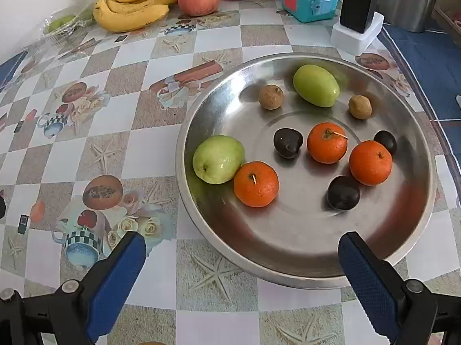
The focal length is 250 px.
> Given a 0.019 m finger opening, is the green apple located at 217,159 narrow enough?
No.
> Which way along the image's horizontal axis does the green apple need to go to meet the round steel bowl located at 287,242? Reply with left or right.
Right.
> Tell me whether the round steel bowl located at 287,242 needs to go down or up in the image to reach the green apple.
Up.
